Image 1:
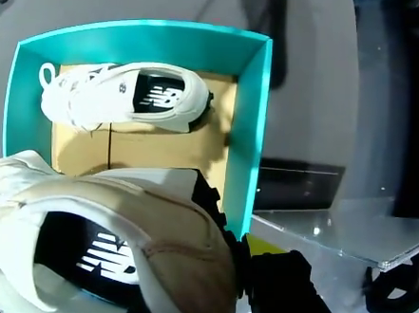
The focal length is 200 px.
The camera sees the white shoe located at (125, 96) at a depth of 22.0 centimetres.
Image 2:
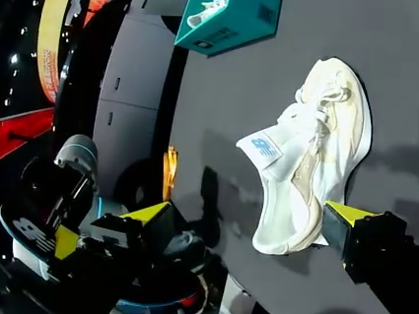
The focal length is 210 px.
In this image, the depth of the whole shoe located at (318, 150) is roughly 21.3 centimetres.
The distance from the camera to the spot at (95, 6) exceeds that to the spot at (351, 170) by 403.4 centimetres.
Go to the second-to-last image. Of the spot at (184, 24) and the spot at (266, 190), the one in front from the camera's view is the spot at (184, 24).
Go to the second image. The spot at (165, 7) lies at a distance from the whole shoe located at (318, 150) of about 82.8 centimetres.
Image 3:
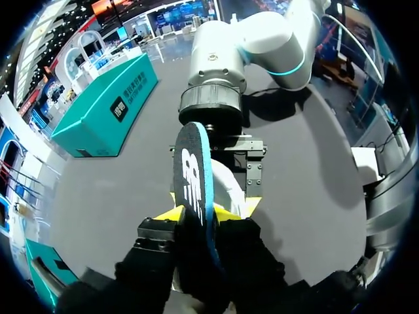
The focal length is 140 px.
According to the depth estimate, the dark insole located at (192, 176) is 11.2 centimetres from the camera.
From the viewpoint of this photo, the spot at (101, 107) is 23.9 centimetres away.
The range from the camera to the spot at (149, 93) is 43.4 centimetres.
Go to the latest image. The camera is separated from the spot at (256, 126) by 28.4 centimetres.
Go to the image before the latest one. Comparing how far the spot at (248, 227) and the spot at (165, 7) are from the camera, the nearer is the spot at (248, 227).
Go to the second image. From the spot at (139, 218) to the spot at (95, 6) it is 689.4 centimetres.
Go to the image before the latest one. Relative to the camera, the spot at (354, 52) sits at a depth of 23.6 centimetres.
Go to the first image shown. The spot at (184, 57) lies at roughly 26.9 centimetres from the camera.
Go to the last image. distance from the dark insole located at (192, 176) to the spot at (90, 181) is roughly 36.0 centimetres
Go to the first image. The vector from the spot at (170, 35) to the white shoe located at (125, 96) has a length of 8.9 centimetres.
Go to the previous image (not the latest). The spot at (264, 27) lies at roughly 39.0 centimetres from the camera.
